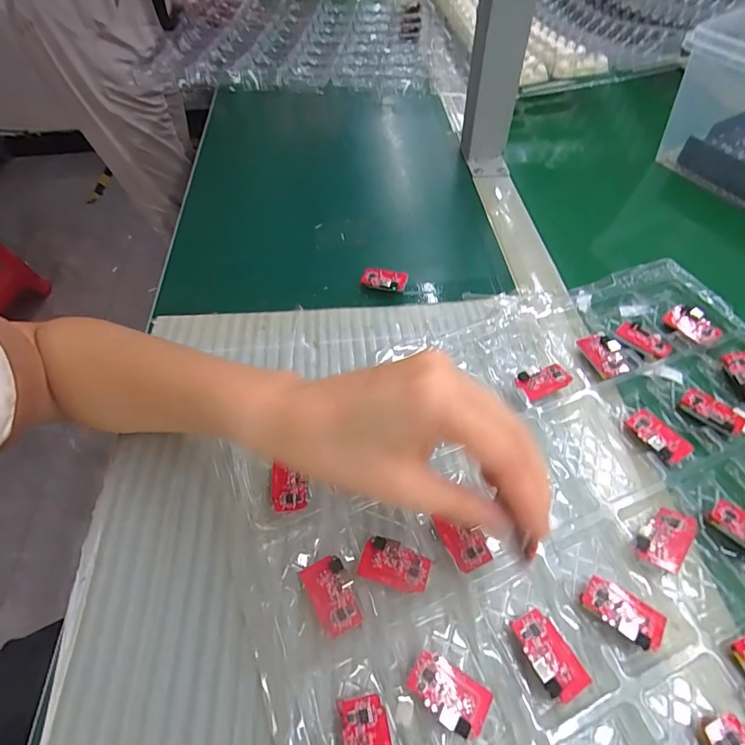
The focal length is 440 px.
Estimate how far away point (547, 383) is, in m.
0.292
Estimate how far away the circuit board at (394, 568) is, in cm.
23.2
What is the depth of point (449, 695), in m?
0.197
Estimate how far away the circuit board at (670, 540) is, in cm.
23.9
